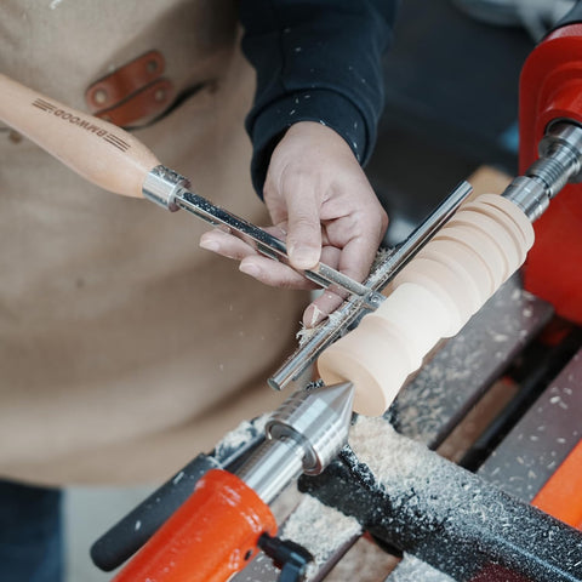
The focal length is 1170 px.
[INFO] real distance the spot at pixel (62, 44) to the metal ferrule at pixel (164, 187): 200 mm
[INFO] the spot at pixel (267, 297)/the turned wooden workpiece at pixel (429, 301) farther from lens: The spot at pixel (267, 297)
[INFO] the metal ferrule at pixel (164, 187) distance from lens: 831 mm
